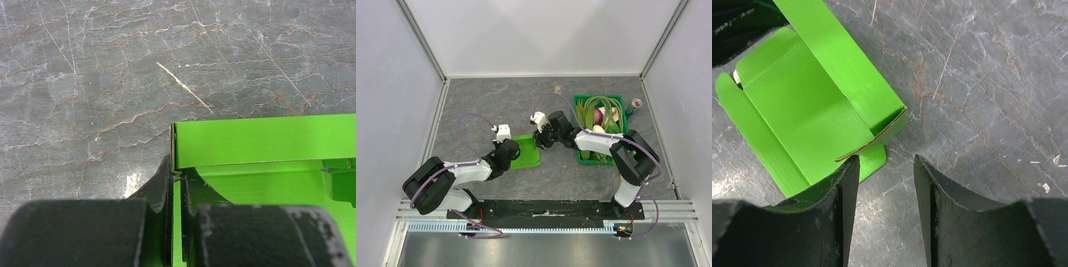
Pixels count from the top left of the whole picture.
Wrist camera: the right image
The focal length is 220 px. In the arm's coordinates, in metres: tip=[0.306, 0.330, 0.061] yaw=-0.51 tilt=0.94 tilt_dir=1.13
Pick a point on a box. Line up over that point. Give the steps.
Box: pixel (806, 105)
Spot straight below the gripper: (890, 156)
Offset right in the picture ≈ -0.078 m
Offset up in the picture ≈ 0.048 m
Picture right, in the arm's axes = (cos(yaw), sin(yaw)) = (cos(-0.51), sin(-0.51)) = (0.873, -0.488)
Picture up, in the arm's axes = (-sin(yaw), cos(yaw)) = (0.488, 0.873)
Move = offset right × picture right + offset up × picture up = -0.078 × (0.873, -0.488) + 0.048 × (0.488, 0.873) = (-0.045, 0.080) m
New position = tip + move = (0.306, 0.330) + (-0.045, 0.080) = (0.261, 0.410) m
Distance to move = √((-0.045)² + 0.080²) = 0.092 m
Lined up before moving (within 0.02 m)? 0.092 ≥ 0.02, so no
